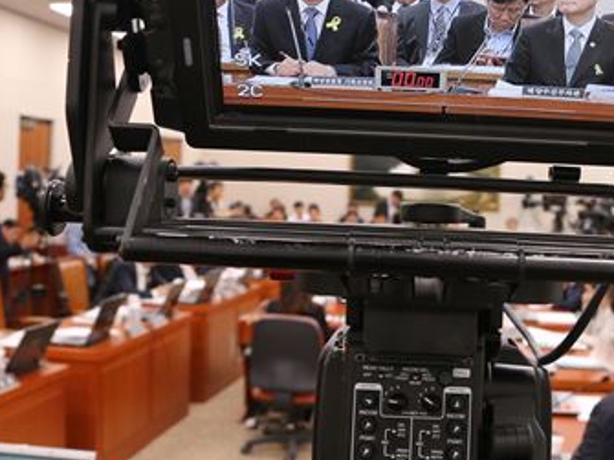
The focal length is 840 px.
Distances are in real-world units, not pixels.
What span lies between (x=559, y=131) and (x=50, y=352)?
4.23 metres

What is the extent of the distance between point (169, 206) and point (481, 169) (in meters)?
0.36

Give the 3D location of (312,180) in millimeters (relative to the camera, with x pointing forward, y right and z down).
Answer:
(844, 6, -49)

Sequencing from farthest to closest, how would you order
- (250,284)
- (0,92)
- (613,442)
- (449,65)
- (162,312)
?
1. (0,92)
2. (250,284)
3. (162,312)
4. (613,442)
5. (449,65)

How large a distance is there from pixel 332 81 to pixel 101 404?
4116mm

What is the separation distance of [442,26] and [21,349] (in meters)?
3.59

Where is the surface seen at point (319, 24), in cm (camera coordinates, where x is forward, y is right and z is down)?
(87, 1, -21)

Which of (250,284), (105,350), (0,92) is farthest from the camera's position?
(0,92)

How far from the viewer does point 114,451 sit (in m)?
4.97

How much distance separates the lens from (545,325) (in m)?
5.80

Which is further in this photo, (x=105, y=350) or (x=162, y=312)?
(x=162, y=312)

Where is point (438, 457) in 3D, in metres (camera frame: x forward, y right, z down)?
(0.80, 0.13, 0.22)

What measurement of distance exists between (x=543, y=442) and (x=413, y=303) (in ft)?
0.73

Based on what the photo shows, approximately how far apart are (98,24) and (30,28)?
12098mm

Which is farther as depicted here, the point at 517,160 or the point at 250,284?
the point at 250,284

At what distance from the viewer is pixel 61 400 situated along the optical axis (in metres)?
4.46

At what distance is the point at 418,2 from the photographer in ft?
2.74

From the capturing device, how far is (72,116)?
2.87 feet

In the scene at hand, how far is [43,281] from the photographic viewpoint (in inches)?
309

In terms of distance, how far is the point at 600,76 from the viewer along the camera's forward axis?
0.84m

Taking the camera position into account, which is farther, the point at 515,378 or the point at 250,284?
the point at 250,284

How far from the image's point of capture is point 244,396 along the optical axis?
6497 mm

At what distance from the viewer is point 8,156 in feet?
38.6
